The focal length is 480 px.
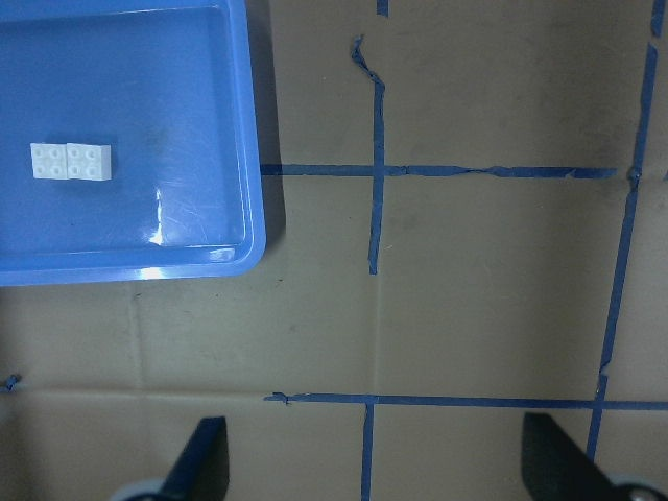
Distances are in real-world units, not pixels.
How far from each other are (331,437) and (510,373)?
0.661 ft

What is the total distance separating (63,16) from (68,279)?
9.37 inches

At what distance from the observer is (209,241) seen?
47.5 cm

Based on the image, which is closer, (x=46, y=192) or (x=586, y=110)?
(x=586, y=110)

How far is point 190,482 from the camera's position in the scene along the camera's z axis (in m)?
0.112

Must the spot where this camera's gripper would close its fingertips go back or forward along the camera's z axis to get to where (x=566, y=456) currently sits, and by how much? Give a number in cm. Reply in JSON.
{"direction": "back", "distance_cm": 4.2}

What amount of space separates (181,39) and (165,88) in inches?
1.79

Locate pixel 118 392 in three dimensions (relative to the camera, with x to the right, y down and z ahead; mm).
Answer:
(-231, 150, 516)

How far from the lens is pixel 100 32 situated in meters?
0.433

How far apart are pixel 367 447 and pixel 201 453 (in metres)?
0.438

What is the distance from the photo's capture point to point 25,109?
17.83 inches

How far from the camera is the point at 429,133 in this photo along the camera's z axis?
1.461 feet

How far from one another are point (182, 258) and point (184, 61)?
0.596ft

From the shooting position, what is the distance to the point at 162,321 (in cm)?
49.7

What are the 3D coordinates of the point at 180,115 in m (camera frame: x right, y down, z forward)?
(-0.144, -0.127, 0.449)

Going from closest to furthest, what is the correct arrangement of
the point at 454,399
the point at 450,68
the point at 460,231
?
the point at 450,68, the point at 460,231, the point at 454,399

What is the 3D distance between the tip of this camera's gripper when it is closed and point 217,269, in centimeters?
31.9

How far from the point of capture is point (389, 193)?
0.460m

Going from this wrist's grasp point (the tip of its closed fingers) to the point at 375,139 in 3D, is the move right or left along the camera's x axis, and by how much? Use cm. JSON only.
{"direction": "right", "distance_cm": 2.5}

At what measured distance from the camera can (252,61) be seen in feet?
1.428

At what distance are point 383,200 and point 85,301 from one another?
1.047 feet

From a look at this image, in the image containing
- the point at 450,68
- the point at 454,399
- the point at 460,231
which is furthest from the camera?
the point at 454,399

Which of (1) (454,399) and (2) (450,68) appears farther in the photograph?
(1) (454,399)

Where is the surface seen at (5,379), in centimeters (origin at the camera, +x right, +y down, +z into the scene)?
(-35.1, 13.6, 51.3)

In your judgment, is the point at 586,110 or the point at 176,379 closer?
the point at 586,110

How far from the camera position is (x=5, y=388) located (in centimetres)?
51.6

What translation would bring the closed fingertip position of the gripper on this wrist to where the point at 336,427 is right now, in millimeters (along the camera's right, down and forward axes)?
(-11, 130, 360)
